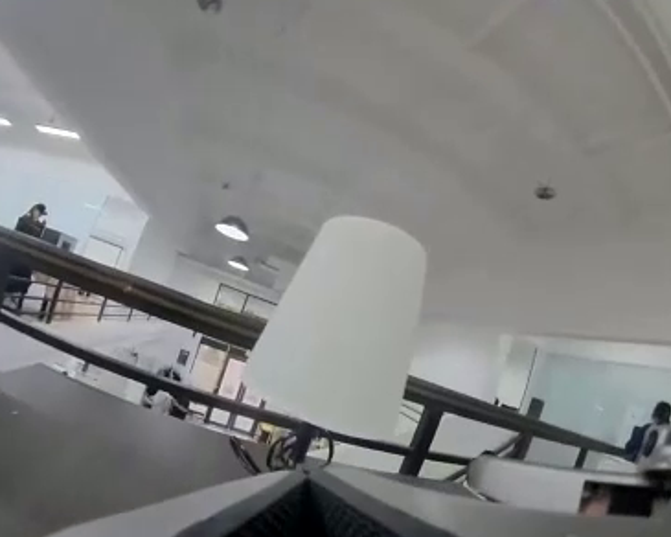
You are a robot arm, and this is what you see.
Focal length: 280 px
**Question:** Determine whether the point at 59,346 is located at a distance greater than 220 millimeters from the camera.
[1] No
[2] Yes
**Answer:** 2

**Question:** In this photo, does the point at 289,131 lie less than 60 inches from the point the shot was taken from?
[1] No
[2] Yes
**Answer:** 1

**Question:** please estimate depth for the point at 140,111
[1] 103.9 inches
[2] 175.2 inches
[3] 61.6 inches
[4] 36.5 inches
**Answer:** 1

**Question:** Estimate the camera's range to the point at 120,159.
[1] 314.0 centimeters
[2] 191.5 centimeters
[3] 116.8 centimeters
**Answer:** 1

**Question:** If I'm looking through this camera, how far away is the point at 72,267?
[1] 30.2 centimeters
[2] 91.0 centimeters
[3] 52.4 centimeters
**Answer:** 3

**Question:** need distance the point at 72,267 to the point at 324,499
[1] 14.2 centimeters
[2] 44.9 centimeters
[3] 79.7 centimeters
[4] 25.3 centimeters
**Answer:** 3

